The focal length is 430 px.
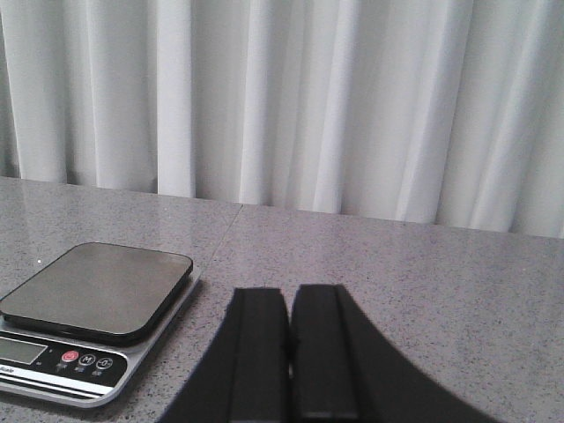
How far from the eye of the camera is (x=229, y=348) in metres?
0.08

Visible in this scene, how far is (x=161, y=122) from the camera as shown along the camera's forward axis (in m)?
0.73

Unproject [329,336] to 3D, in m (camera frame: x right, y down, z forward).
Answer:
(0.010, 0.028, 0.090)

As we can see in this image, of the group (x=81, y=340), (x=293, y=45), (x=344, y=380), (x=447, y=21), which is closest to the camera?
(x=344, y=380)

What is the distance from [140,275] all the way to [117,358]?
4.07 inches

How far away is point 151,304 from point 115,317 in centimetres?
3.3

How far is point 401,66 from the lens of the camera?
67.7 cm

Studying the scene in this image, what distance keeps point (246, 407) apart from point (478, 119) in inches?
27.81

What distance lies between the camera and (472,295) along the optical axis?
0.52 metres

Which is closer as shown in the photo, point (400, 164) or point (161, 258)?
point (161, 258)

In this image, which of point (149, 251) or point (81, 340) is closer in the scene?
point (81, 340)

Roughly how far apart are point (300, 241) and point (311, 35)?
32.3cm

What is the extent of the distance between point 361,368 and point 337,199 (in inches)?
26.43

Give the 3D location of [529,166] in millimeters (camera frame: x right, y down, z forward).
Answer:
(399, -55, 699)

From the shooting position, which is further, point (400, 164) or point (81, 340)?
point (400, 164)

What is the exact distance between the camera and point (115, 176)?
77.4cm

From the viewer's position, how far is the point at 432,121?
0.67m

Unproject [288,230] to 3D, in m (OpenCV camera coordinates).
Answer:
(0.015, 0.044, 0.660)

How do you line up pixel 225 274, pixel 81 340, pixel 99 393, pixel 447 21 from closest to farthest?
pixel 99 393
pixel 81 340
pixel 225 274
pixel 447 21

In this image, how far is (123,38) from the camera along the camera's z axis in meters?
0.70

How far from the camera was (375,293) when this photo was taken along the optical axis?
1.660 ft

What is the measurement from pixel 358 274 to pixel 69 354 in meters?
0.33

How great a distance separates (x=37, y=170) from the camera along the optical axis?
0.78 m
